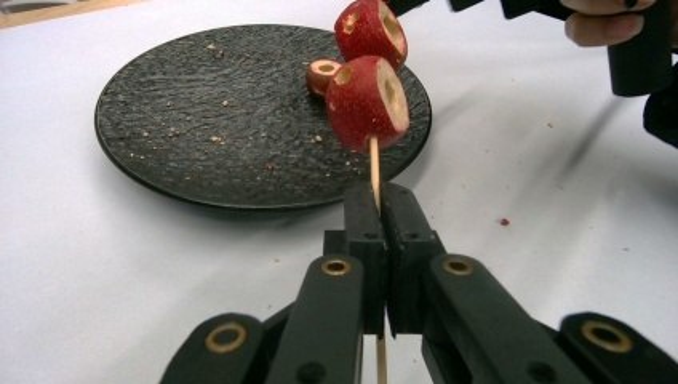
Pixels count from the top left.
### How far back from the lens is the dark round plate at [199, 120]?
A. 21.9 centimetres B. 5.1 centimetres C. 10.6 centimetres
A

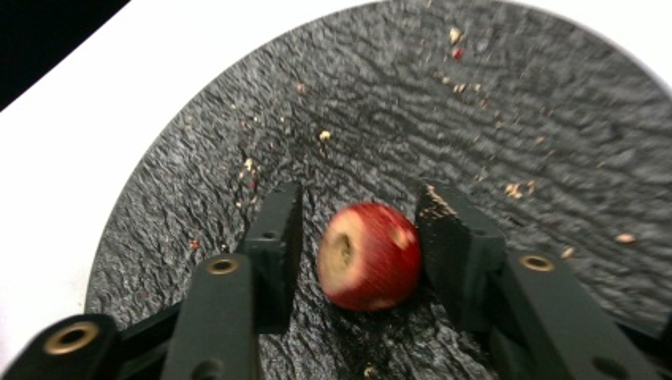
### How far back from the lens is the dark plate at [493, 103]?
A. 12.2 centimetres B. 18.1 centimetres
A

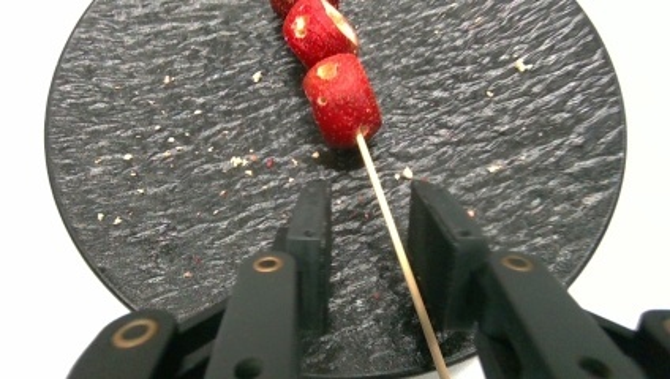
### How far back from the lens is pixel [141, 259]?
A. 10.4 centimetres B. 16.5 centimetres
A

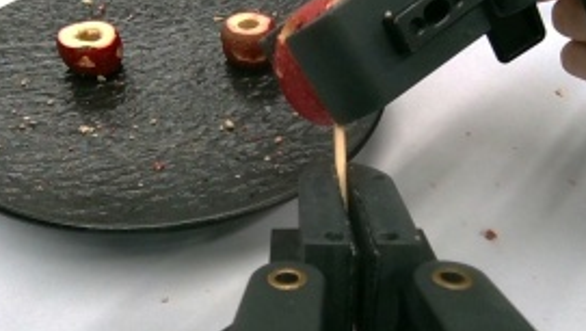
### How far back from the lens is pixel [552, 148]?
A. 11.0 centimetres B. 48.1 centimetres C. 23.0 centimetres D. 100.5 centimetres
C

